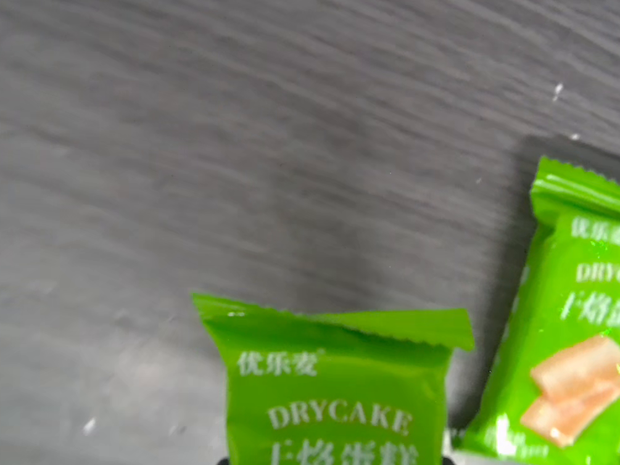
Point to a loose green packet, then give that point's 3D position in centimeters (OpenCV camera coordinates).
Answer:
[588, 329], at (7.2, 2.3, 10.3)

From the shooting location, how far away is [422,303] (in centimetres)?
11.4

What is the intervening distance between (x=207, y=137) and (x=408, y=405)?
7.4cm

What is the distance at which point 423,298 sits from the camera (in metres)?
0.114

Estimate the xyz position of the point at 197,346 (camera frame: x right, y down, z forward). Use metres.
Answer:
(-0.031, 0.030, 0.114)

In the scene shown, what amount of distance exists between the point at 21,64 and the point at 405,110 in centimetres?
9.2

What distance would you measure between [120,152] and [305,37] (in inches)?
2.06

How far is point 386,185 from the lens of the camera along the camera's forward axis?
108 millimetres

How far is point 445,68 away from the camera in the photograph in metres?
0.104

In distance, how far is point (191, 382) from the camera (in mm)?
116

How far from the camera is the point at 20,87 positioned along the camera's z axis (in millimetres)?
101

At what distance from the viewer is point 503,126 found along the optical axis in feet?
0.351

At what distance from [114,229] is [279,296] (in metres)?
0.045

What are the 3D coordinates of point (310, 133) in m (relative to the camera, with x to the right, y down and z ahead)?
(0.000, -0.023, 0.105)

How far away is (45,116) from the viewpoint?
10.2cm
